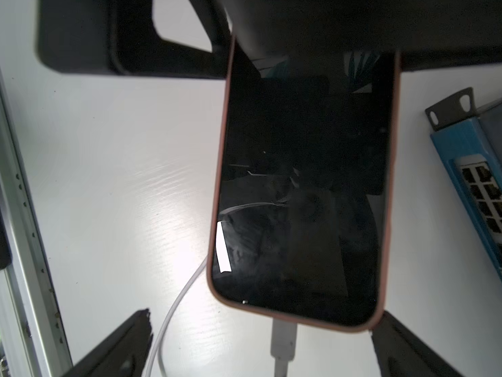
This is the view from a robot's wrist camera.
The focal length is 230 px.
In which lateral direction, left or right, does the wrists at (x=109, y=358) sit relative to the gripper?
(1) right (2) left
(2) left
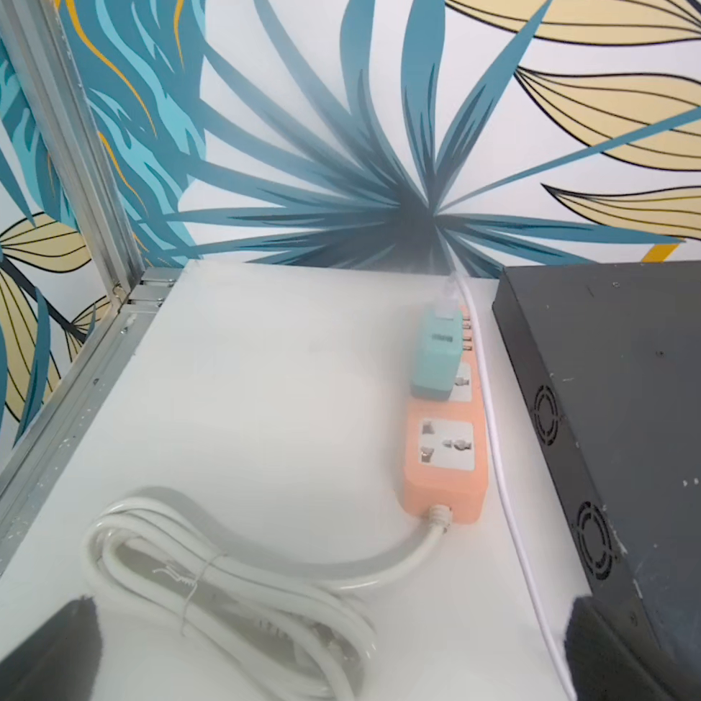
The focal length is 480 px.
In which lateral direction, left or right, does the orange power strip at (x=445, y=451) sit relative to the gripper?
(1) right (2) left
(1) right
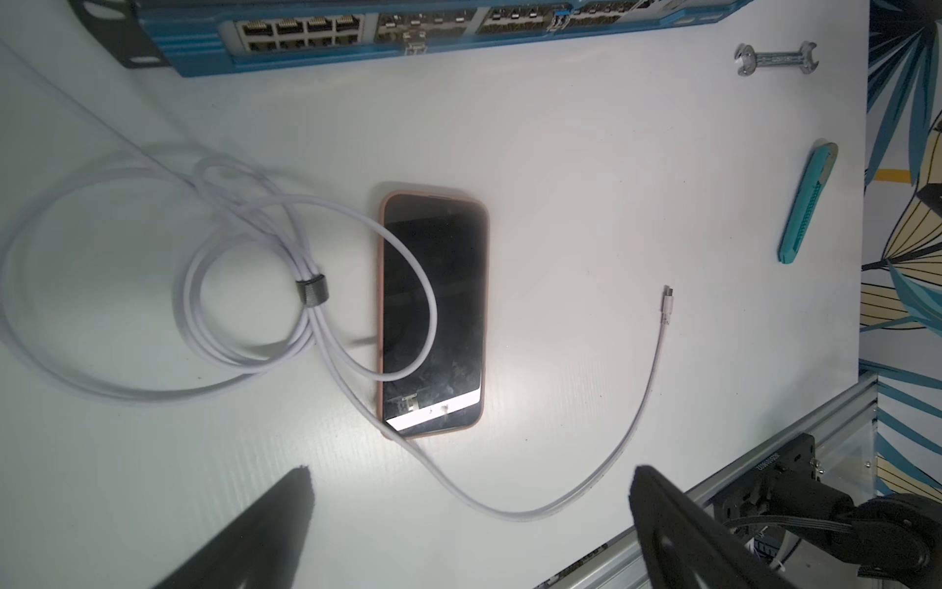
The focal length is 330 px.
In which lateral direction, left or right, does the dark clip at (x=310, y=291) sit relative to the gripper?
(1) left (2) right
(1) left
